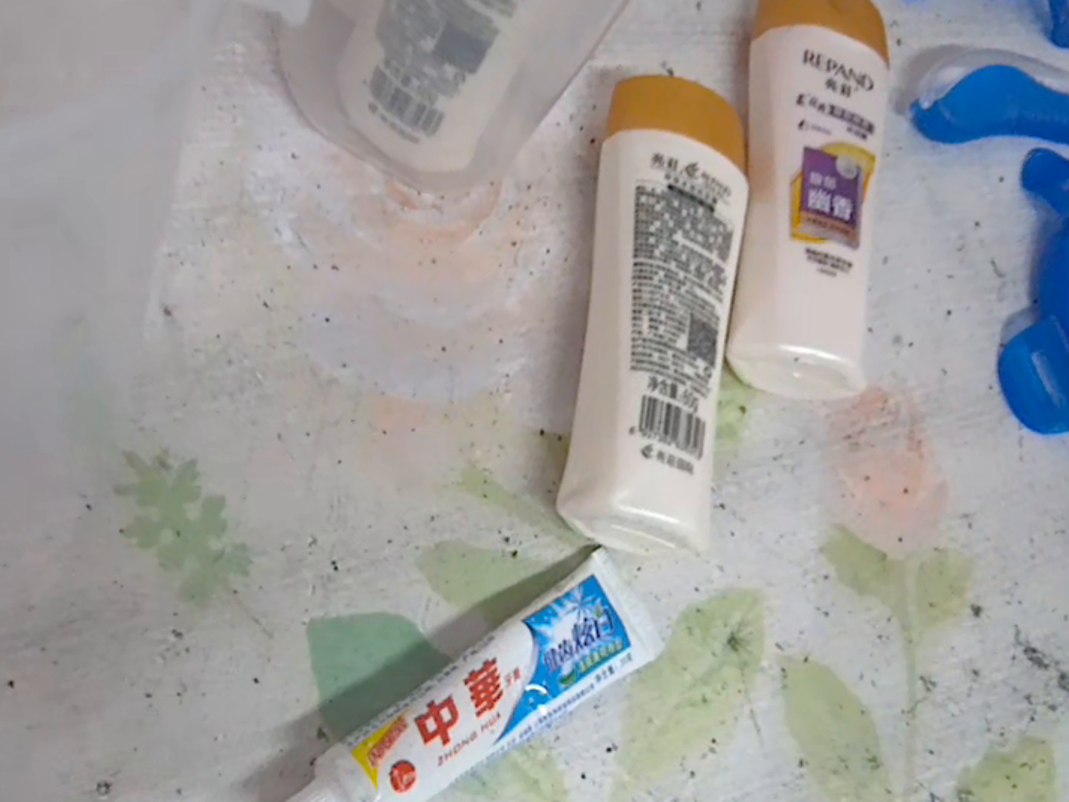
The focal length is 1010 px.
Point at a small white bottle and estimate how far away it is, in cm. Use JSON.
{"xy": [813, 35], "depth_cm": 29.1}
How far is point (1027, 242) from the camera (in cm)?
34.0
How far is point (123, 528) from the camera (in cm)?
21.4
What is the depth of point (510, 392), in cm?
25.5
